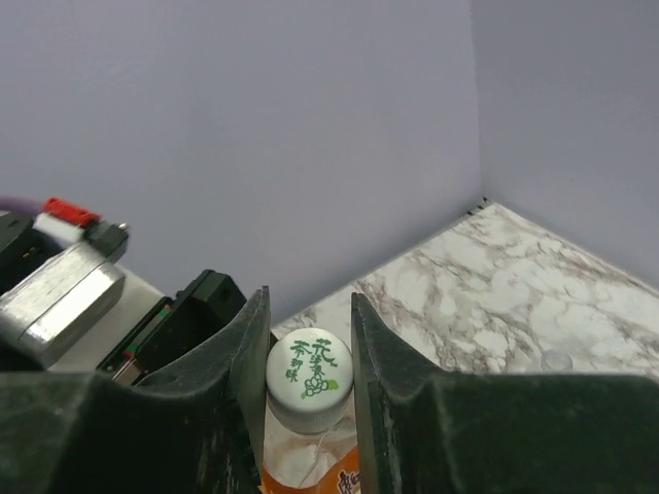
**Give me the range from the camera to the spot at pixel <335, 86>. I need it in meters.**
0.643 meters

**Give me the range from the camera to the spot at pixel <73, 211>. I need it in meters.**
0.171 meters

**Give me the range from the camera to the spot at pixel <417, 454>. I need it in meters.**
0.037 meters

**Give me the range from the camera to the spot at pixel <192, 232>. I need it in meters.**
0.655 meters

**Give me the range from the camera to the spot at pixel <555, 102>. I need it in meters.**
0.639 meters

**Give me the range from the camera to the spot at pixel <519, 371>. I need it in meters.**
0.605 meters

